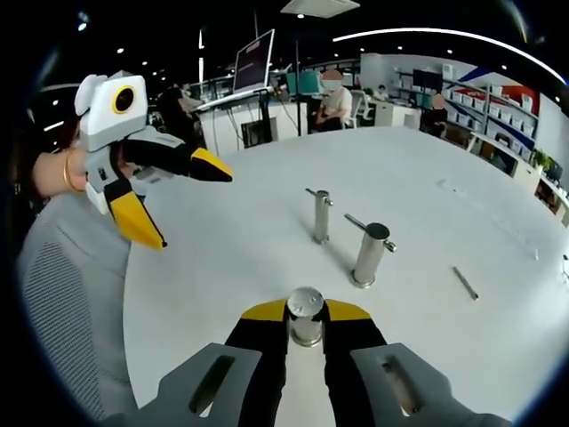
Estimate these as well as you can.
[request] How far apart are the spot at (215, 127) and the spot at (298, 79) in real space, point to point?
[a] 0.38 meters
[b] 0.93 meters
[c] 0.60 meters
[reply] b
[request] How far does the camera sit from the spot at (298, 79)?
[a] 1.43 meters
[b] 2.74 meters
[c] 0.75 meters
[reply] a
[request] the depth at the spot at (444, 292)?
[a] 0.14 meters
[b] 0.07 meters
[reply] a
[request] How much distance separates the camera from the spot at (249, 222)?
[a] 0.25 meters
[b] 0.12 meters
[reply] a
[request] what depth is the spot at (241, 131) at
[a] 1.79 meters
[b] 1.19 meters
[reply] a
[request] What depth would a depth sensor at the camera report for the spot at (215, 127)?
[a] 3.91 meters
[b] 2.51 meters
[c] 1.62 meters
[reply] c
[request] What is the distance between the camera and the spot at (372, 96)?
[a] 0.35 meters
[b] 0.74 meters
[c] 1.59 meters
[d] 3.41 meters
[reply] d
